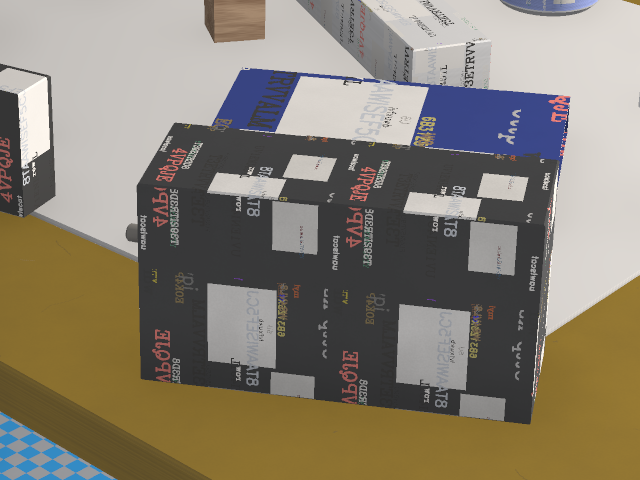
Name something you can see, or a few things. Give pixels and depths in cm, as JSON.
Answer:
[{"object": "box", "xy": [346, 270], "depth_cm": 89.5}]

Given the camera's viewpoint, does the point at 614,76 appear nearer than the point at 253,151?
No

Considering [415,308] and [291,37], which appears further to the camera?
[291,37]

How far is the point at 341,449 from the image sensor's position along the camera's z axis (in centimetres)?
89.3

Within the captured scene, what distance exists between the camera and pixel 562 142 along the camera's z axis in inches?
45.36

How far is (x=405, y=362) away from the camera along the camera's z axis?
2.984ft

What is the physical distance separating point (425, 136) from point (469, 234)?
0.236 metres

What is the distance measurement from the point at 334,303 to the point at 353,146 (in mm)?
72

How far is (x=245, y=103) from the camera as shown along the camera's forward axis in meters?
1.138

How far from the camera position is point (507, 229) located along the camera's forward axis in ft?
2.862

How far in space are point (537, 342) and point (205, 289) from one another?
140 mm

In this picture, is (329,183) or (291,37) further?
(291,37)

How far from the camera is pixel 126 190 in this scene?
3.589 ft

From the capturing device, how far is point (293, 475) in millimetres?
876

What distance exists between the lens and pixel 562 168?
112.7 cm

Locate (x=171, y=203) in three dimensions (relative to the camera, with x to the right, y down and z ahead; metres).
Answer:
(-0.061, -0.015, 0.895)

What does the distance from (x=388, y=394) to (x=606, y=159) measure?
27.2 centimetres

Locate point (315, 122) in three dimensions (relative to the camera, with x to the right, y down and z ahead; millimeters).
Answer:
(-2, -61, 1119)
